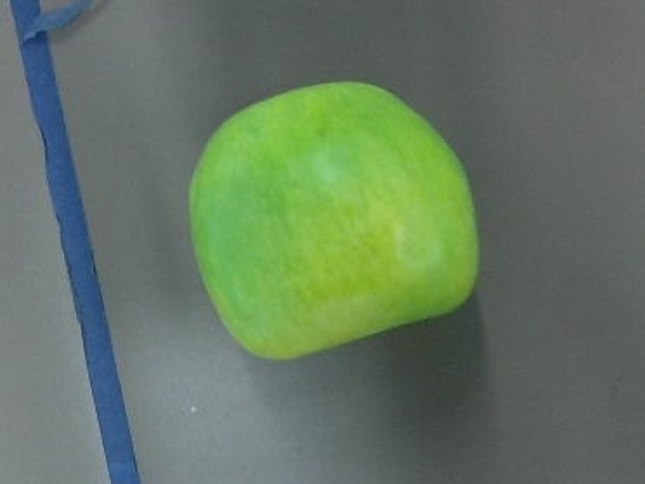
the spot at pixel column 160, row 77 camera depth - 27.0 centimetres
lens-to-spot at pixel column 162, row 325 distance - 27.3 centimetres
distance from the spot at pixel column 557, row 408 to the spot at pixel column 162, row 325 - 13.8 centimetres
the spot at pixel column 557, row 408 depth value - 28.1 centimetres
deeper object, the spot at pixel column 560, row 365 vs the spot at pixel column 352, row 96 - the spot at pixel column 560, row 365
the spot at pixel column 271, row 406 depth (from camera) - 27.6 centimetres
d(the spot at pixel column 160, row 77, the spot at pixel column 271, row 406) - 11.9 centimetres
